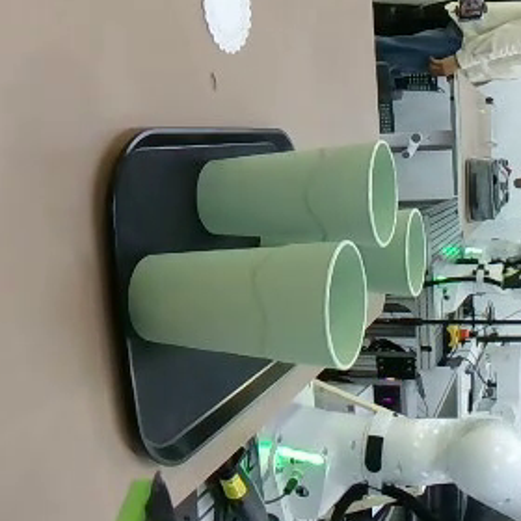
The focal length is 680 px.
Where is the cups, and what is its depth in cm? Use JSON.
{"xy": [263, 296], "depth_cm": 41.7}
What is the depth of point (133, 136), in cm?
48.3
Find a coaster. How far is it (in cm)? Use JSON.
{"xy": [226, 4], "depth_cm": 63.9}
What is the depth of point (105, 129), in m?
0.451
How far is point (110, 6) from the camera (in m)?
0.449
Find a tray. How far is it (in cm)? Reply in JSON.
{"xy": [177, 408], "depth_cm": 54.0}
